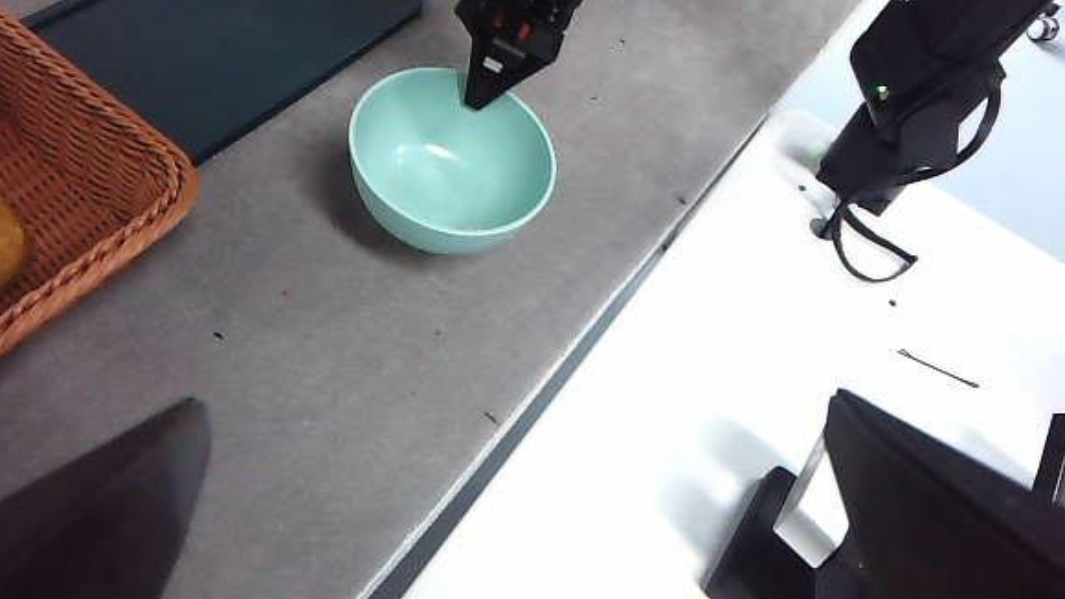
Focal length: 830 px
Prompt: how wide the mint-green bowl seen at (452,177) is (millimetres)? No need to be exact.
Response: 125 mm wide.

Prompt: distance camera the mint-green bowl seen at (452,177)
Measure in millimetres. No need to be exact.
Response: The camera is 548 mm from the mint-green bowl seen at (452,177).

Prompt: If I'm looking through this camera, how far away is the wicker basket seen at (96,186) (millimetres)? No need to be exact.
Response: About 479 mm.

